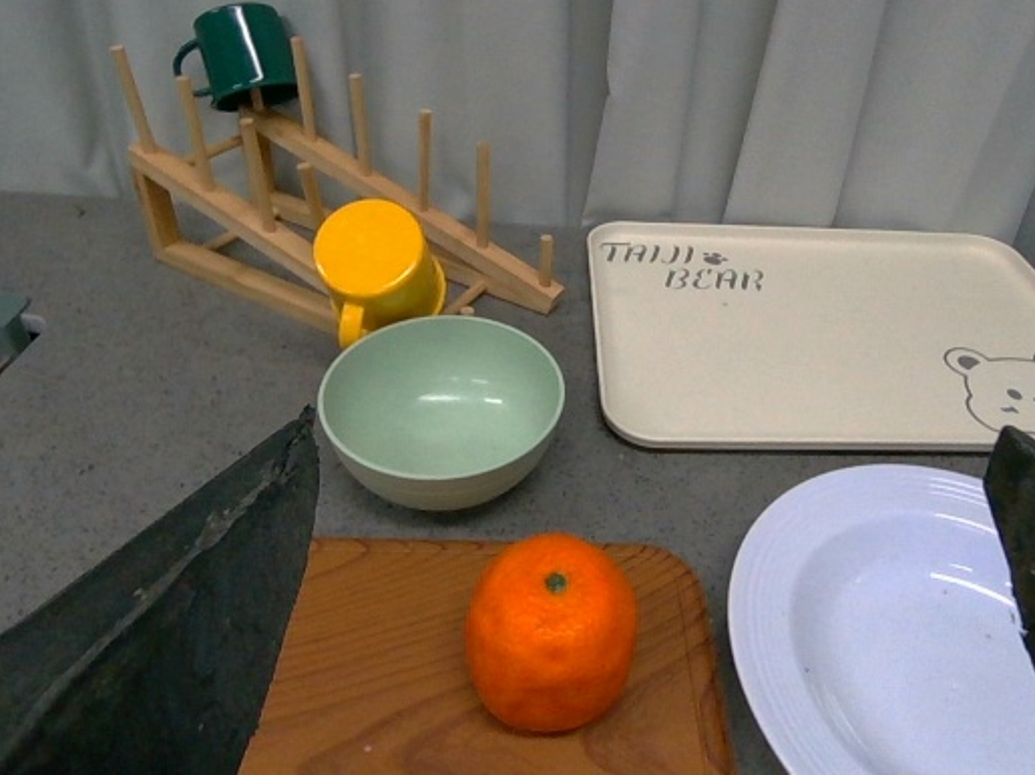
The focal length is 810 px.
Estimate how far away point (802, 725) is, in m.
0.33
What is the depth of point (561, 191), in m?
0.71
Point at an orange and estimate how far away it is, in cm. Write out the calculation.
Pixel: (551, 631)
Opposite edges: (551, 533), (551, 733)
Span in pixels = 733 − 533 = 200 px
True span ≈ 7.8 cm
Depth = focal length × true span ÷ span in pixels = 810 × 7.8 ÷ 200 = 31.6 cm
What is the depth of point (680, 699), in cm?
35.3
